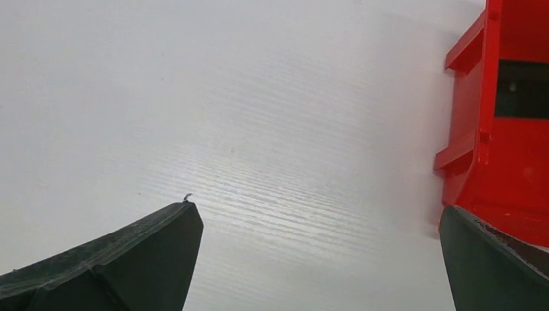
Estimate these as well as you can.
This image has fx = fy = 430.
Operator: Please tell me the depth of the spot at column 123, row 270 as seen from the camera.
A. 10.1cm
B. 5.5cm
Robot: A
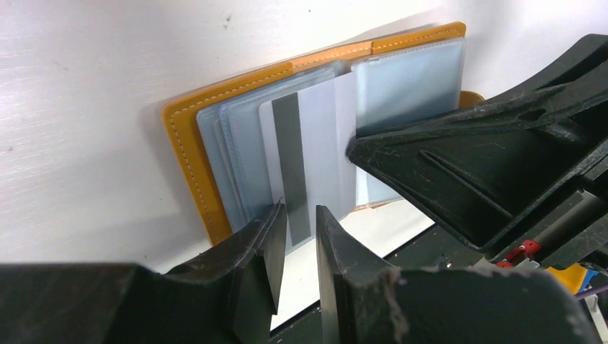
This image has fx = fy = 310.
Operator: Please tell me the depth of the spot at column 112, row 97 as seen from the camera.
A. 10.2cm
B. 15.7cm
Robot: A
